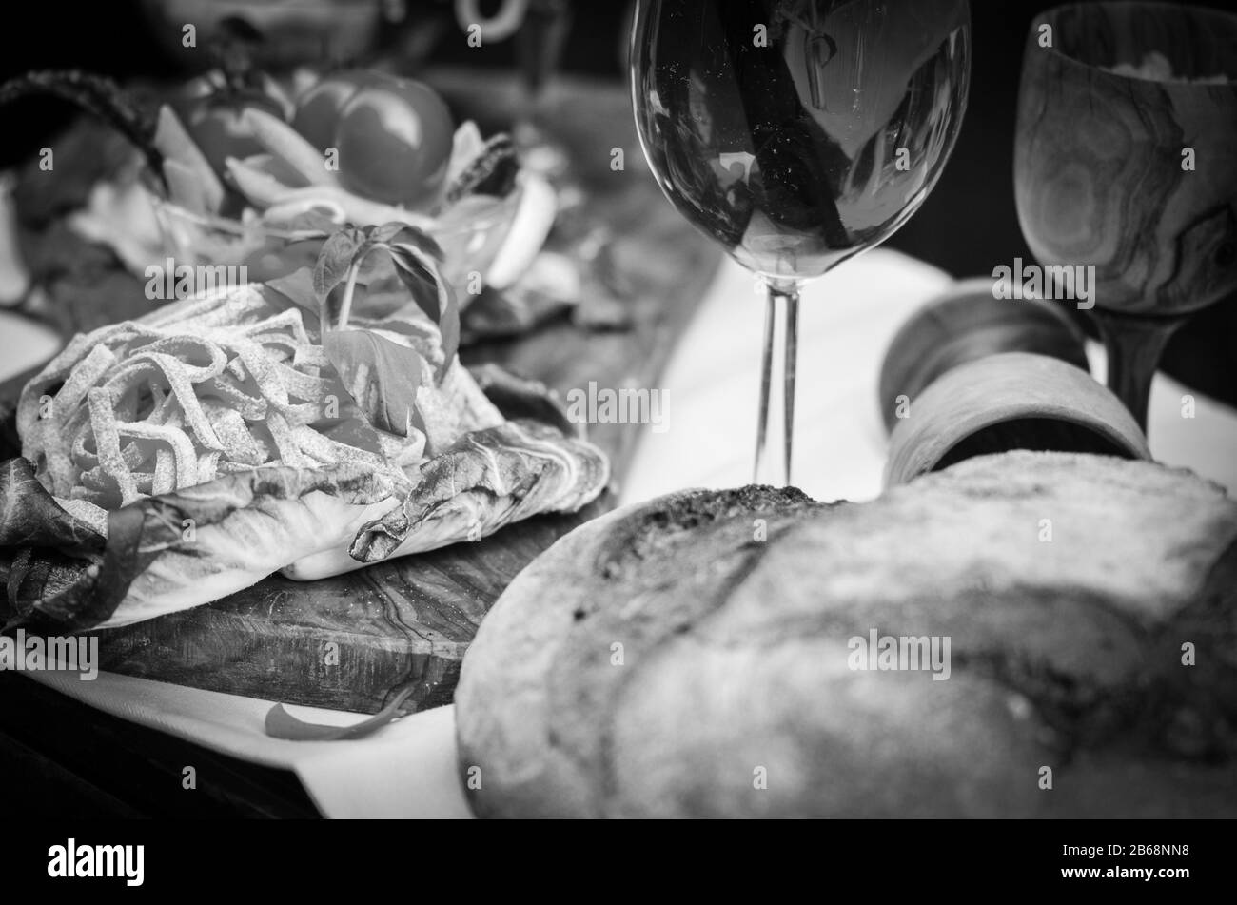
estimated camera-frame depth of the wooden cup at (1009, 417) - 476 millimetres
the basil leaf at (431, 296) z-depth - 510 millimetres
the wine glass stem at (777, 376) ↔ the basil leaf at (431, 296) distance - 96 millimetres
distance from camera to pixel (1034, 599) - 394 millimetres
